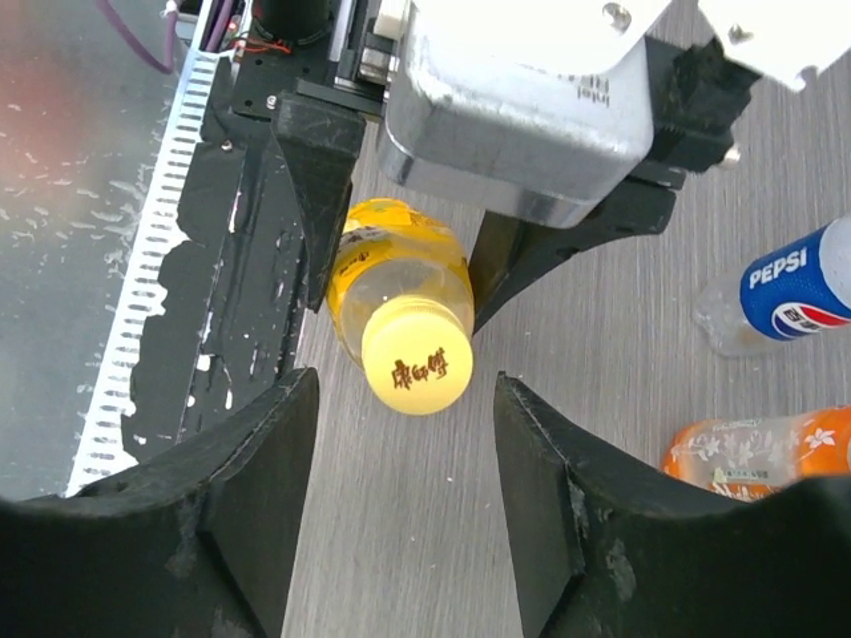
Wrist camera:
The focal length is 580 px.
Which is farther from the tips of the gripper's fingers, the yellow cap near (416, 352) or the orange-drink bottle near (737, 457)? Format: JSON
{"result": "orange-drink bottle"}
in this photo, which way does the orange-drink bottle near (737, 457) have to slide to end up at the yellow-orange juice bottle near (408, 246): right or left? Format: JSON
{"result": "left"}
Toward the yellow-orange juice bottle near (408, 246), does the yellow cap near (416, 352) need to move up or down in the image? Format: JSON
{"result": "up"}
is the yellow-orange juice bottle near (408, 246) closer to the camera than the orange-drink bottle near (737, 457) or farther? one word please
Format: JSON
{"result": "closer"}
